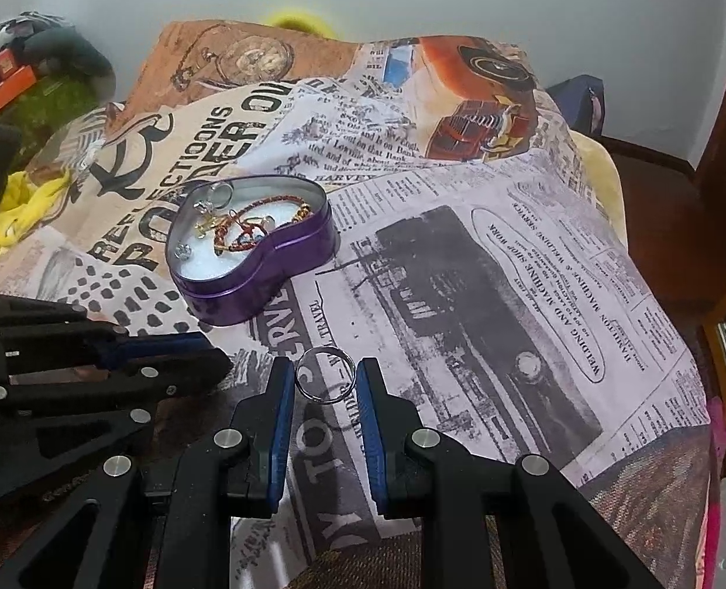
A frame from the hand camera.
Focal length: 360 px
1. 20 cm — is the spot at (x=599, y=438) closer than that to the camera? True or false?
True.
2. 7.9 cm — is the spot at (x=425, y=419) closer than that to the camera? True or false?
False.
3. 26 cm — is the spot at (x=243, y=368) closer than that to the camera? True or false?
True.
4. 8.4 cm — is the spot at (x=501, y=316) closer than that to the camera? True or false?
False.
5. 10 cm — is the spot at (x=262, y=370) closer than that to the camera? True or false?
False.
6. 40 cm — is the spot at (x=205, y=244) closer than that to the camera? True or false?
True.
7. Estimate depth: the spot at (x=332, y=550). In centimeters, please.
About 10.7 cm.
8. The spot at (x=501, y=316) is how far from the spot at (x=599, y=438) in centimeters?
About 8.1 cm.
